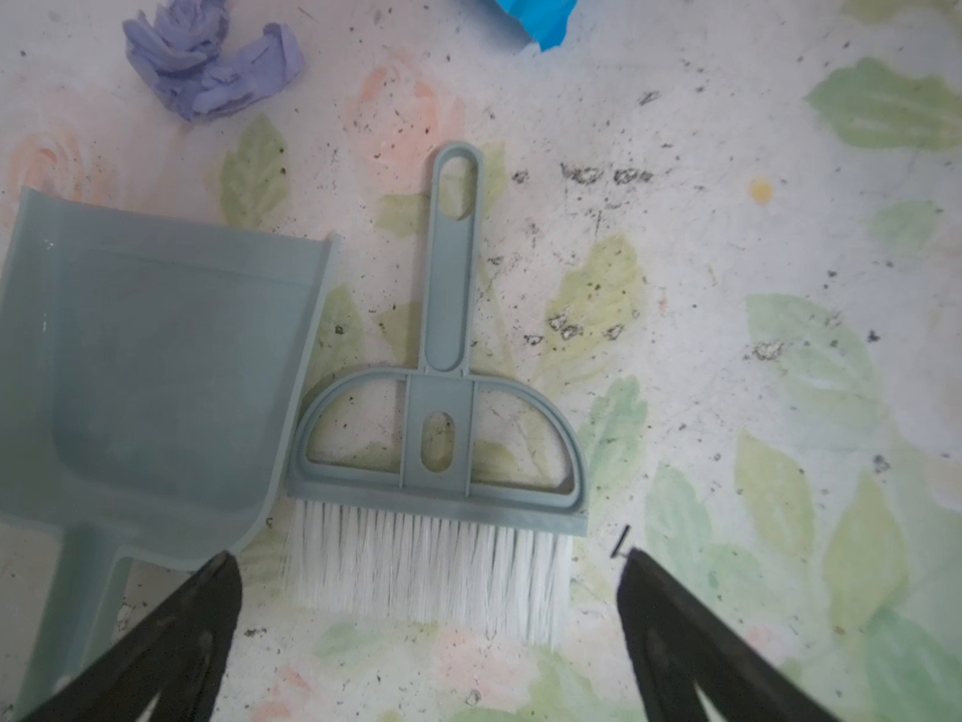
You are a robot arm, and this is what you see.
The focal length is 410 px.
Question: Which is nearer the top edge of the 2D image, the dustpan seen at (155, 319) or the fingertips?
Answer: the dustpan seen at (155, 319)

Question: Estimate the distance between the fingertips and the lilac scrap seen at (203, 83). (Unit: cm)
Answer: ~16.6 centimeters

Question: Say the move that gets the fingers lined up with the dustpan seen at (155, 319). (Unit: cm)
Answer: 10.9 centimeters to the left; 2.4 centimeters up

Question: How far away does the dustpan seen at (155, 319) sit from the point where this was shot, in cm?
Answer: ~16.3 centimeters

